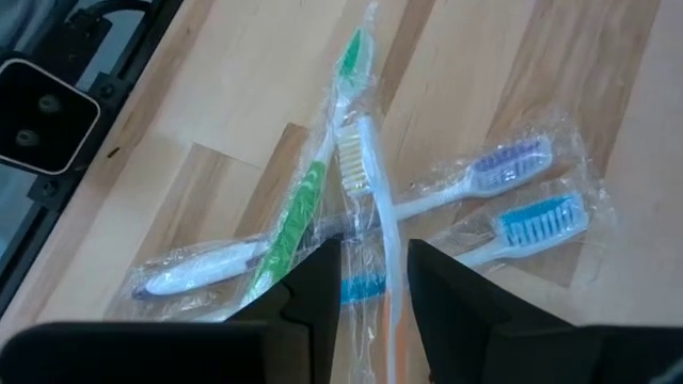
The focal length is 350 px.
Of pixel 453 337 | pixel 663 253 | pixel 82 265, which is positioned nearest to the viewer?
pixel 453 337

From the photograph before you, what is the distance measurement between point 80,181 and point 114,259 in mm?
52

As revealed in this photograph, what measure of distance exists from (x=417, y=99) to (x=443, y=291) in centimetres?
10.4

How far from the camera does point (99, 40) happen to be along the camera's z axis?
0.590 feet

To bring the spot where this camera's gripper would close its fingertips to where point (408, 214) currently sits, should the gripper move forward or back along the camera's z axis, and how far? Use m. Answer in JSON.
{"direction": "forward", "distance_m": 0.033}

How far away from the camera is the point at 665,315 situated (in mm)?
117

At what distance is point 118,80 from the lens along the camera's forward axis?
0.20 m

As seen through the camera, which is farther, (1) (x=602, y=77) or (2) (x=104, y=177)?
(2) (x=104, y=177)

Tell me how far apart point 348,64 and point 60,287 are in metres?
0.18

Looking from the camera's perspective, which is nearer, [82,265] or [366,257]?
[366,257]

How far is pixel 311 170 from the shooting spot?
150mm

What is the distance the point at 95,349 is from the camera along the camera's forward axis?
0.117 ft

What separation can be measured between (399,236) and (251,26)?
139mm

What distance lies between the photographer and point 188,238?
0.16m

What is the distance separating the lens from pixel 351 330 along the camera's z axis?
0.448 ft

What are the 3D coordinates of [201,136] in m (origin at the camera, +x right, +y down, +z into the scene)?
(-0.072, -0.029, 0.175)

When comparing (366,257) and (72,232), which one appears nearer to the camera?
(366,257)

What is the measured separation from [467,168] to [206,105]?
0.435 ft

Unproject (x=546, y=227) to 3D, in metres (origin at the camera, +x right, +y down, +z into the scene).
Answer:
(0.072, 0.012, 0.120)

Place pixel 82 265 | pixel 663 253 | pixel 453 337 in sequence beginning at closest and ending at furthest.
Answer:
pixel 453 337, pixel 663 253, pixel 82 265

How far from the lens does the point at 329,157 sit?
0.515ft

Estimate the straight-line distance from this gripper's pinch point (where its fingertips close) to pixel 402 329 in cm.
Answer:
4.1

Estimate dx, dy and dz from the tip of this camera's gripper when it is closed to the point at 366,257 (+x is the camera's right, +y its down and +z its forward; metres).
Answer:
(-0.001, 0.007, 0.027)

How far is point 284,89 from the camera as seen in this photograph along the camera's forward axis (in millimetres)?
172

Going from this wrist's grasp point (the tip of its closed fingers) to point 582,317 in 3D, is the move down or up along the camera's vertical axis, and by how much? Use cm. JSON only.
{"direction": "down", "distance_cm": 2.6}

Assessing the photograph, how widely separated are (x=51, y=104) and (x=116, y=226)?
0.06 metres

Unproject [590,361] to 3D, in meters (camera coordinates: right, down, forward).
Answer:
(0.027, 0.018, 0.037)
